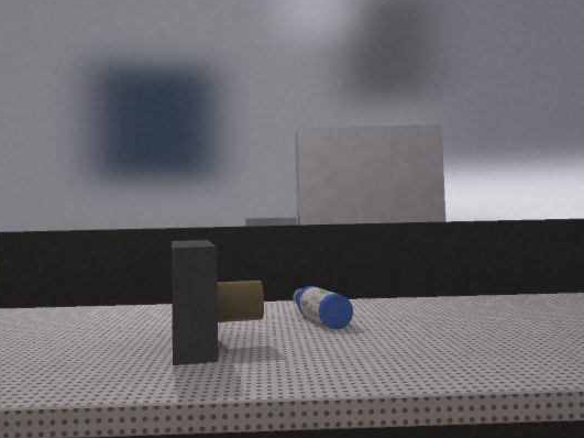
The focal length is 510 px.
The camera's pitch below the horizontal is 1°.
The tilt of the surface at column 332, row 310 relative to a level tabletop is 90°.
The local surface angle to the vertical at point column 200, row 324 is 0°.
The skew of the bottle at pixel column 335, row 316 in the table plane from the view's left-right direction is 70°.
